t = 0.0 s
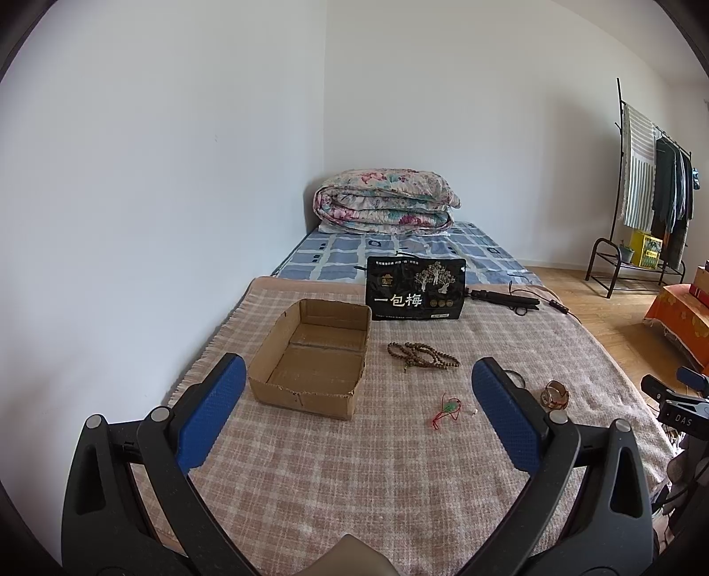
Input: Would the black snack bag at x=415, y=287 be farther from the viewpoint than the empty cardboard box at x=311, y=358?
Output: yes
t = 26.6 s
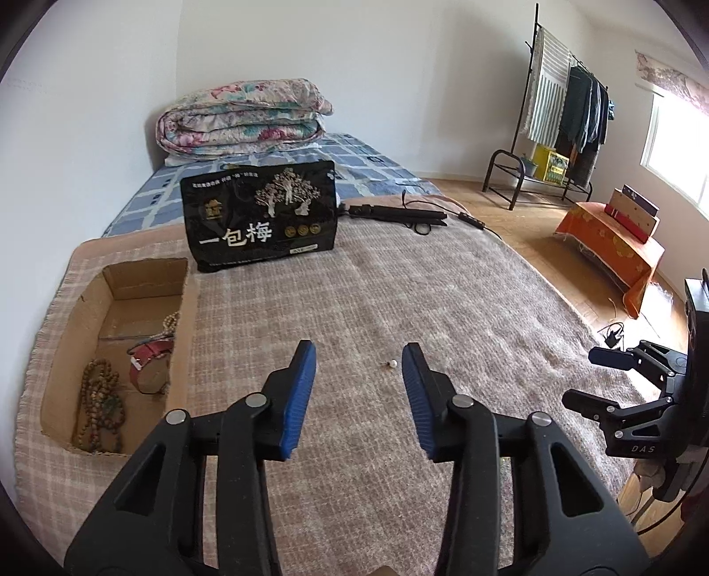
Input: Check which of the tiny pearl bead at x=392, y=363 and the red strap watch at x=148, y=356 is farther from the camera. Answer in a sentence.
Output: Between the tiny pearl bead at x=392, y=363 and the red strap watch at x=148, y=356, the more distant from the lens is the tiny pearl bead.
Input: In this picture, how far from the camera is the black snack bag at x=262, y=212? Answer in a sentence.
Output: In camera coordinates, the black snack bag at x=262, y=212 has a depth of 384 mm.
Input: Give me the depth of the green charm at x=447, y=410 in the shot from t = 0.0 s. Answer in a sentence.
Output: From where the picture was taken, the green charm at x=447, y=410 in the shot from t = 0.0 s is about 389 mm away.
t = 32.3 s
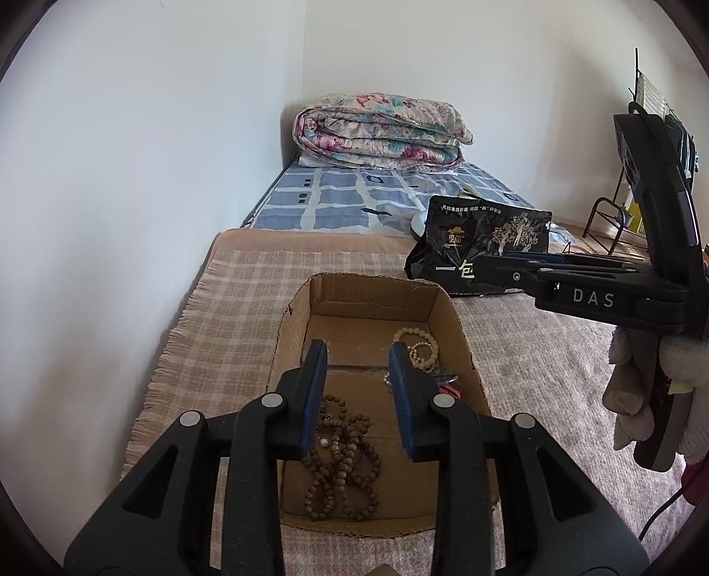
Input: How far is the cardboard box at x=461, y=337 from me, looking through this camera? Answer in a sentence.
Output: The range from the camera to the cardboard box at x=461, y=337 is 257 mm.
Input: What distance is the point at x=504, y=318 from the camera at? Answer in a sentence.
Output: The point at x=504, y=318 lies at roughly 365 mm from the camera.
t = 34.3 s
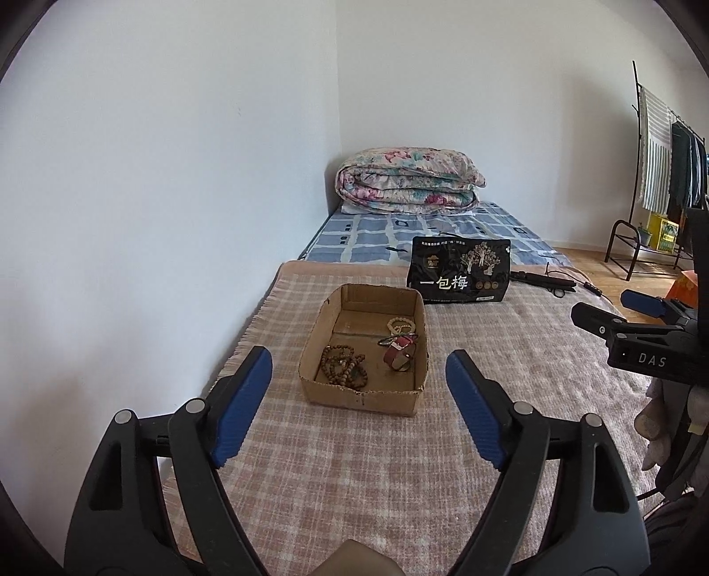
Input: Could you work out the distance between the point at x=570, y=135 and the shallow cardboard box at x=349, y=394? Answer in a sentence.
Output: The point at x=570, y=135 and the shallow cardboard box at x=349, y=394 sit about 2240 mm from each other.
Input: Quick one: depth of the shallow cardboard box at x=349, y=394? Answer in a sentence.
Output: The scene depth at the shallow cardboard box at x=349, y=394 is 328 mm.
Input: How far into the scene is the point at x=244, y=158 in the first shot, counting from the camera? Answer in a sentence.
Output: Along the camera's viewing axis, the point at x=244, y=158 in the first shot is 664 mm out.
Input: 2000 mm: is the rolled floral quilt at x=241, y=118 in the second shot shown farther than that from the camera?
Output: no
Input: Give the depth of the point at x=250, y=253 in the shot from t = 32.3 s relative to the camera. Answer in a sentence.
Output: The point at x=250, y=253 in the shot from t = 32.3 s sits 452 mm from the camera.
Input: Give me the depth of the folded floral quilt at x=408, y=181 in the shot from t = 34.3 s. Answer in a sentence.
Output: The distance from the camera to the folded floral quilt at x=408, y=181 in the shot from t = 34.3 s comes out to 1249 mm.
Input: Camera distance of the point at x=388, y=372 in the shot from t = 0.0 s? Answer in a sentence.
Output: The point at x=388, y=372 in the shot from t = 0.0 s appears at a camera distance of 480 mm.
